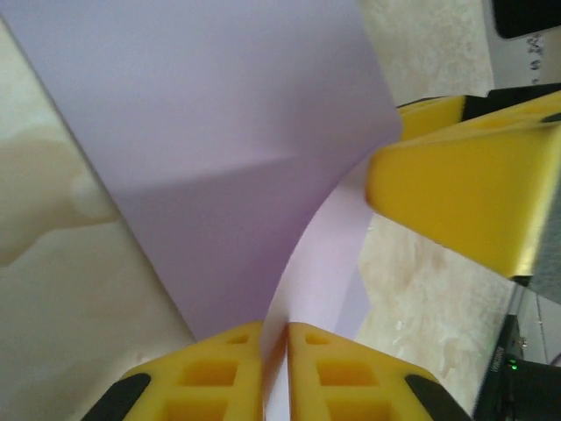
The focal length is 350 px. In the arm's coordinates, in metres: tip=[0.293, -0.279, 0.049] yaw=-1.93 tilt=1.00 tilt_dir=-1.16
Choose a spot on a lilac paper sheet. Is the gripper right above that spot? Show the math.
Lilac paper sheet: at (219, 116)
Spot straight below the gripper: (277, 339)
Error right in the image ≈ 0.002 m
Error up in the image ≈ 0.074 m
Image right, in the arm's axes = (cos(yaw), sin(yaw)) = (cos(-1.93), sin(-1.93)) = (-0.352, -0.936)
Image up, in the arm's axes = (-sin(yaw), cos(yaw)) = (0.936, -0.352)
Move = error right × image right + error up × image up = 0.002 × (-0.352, -0.936) + 0.074 × (0.936, -0.352) = (0.069, -0.028) m
Goal = tip + move = (0.293, -0.279) + (0.069, -0.028) = (0.362, -0.307) m
Length of the move = √(0.069² + (-0.028)²) = 0.074 m
Lined up (within 0.02 m)? 0.074 ≥ 0.02, so no
